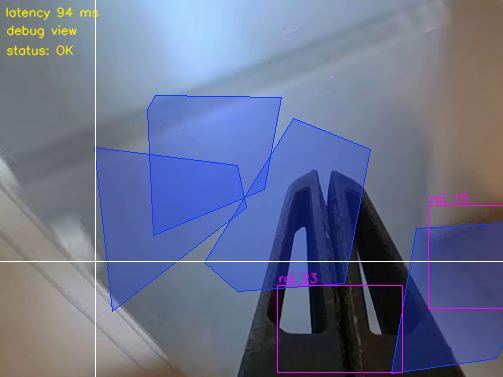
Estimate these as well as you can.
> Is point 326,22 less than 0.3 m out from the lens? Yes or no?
no
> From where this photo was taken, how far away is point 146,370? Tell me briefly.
About 1.171 m from the camera.
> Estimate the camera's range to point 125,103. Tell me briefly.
Maybe 0.602 m.
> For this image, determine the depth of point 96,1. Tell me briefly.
Roughly 0.516 m.
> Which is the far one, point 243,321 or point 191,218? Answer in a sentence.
Point 243,321, it's more distant.
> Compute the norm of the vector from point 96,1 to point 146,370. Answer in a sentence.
My estimate is 0.914 m.
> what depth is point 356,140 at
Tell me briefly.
Approximately 0.784 m.
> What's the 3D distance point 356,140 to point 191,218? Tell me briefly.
Straight line: 0.292 m.
